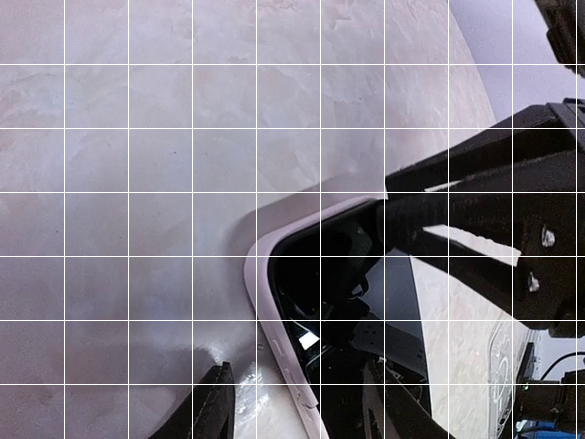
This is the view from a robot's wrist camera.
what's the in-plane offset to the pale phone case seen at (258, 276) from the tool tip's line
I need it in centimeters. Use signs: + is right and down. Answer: [-1.2, -2.8]
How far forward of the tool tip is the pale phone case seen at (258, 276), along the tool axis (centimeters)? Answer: 1.9
